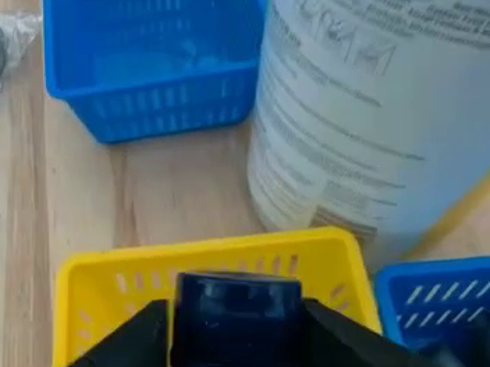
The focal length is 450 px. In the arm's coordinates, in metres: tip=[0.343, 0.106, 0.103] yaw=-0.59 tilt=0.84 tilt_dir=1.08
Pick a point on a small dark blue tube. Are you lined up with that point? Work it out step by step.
Small dark blue tube: pixel (237, 352)
Going straight down, the gripper lands at: (230, 316)
Gap right in the picture ≈ 0.001 m
Gap up in the picture ≈ -0.012 m
Picture right, in the arm's axes = (cos(yaw), sin(yaw)) = (cos(-0.59), sin(-0.59)) = (0.831, -0.556)
Picture up, in the arm's axes = (-sin(yaw), cos(yaw)) = (0.556, 0.831)
Move = gap right × picture right + gap up × picture up = 0.001 × (0.831, -0.556) + (-0.012) × (0.556, 0.831) = (-0.006, -0.011) m
New position = tip + move = (0.343, 0.106) + (-0.006, -0.011) = (0.337, 0.095) m
Distance to move = √((-0.006)² + (-0.011)²) = 0.013 m
Lined up (within 0.02 m)? 0.013 < 0.02, so yes
